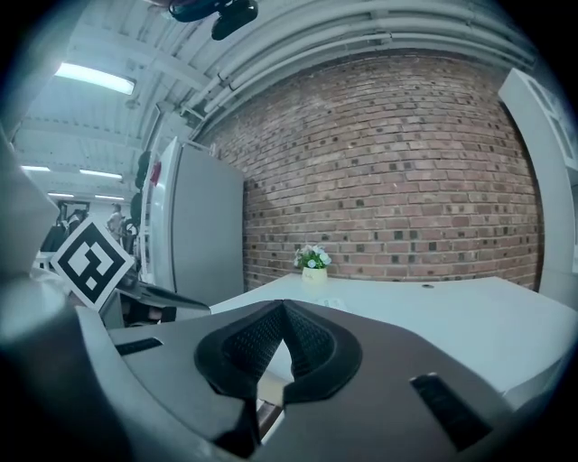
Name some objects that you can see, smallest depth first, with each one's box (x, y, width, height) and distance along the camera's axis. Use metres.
- potted white flower plant: [294, 245, 37, 38], 0.605 m
- white cabinet: [143, 138, 101, 167], 0.642 m

